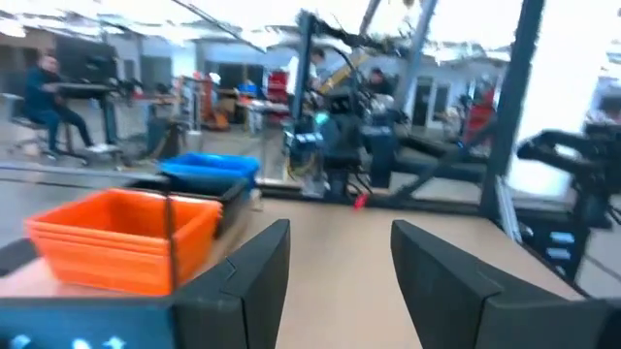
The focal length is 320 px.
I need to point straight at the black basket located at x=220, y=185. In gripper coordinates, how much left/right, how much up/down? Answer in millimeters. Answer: left 164 millimeters / down 134 millimeters
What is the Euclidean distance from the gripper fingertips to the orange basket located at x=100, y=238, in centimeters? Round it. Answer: 31 centimeters
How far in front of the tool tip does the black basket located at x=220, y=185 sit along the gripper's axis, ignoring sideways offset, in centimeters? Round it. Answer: 38 centimeters
